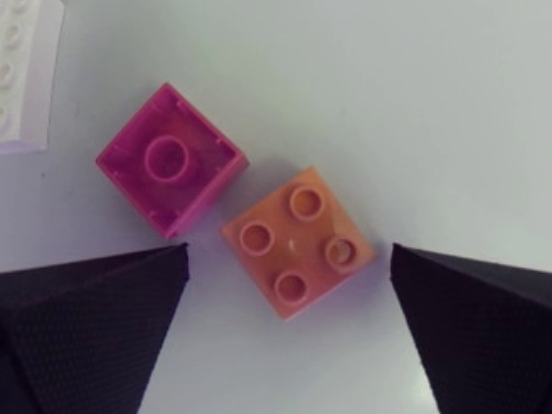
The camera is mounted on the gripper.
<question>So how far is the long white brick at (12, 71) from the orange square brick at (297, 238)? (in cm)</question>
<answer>11.2 centimeters</answer>
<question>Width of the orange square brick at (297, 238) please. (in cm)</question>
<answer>3.0 centimeters</answer>
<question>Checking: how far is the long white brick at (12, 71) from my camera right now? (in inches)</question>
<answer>4.1 inches</answer>
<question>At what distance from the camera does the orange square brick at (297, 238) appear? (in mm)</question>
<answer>100 millimeters</answer>
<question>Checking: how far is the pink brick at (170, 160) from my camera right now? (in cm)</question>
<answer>10.6 centimeters</answer>
